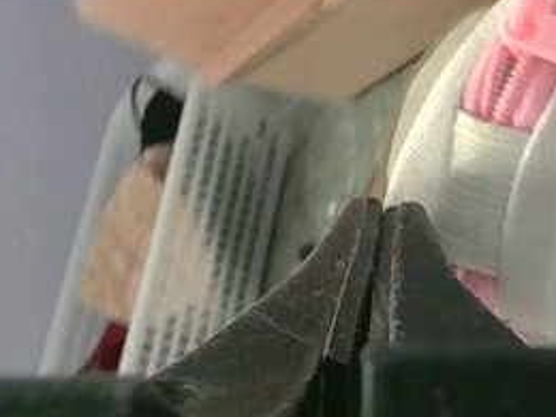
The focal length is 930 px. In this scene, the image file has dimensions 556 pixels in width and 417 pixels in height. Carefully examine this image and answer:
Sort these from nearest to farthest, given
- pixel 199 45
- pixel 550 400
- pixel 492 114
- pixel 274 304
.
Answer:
pixel 550 400 → pixel 274 304 → pixel 492 114 → pixel 199 45

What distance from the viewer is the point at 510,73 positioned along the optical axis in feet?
0.494

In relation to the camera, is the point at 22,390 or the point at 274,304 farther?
the point at 274,304

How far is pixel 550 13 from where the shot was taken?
0.147 meters

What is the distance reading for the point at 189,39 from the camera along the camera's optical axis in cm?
61.3

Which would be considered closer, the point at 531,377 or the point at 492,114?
the point at 531,377

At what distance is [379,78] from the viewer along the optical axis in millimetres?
644

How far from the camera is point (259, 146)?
2.478 ft

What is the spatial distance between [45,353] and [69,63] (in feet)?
1.006

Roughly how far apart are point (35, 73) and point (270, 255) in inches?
15.44

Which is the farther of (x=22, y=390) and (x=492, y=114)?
(x=492, y=114)

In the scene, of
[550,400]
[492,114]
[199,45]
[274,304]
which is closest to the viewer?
[550,400]

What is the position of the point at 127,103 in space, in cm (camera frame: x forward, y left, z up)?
(93.0, 14.3, 10.4)

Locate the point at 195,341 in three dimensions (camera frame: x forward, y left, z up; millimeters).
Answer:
(712, 57, -95)

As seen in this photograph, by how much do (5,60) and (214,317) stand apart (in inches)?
16.33

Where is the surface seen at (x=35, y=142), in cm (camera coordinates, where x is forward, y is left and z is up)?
(97.5, 23.9, 6.9)

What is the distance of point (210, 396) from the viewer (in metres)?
0.075

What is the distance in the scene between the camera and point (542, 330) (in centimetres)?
14.9

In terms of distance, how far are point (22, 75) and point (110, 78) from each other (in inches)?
3.51

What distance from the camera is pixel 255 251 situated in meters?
0.751

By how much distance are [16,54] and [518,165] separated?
90.9 cm

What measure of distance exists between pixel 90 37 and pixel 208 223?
15.49 inches

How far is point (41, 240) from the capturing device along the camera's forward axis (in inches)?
37.52
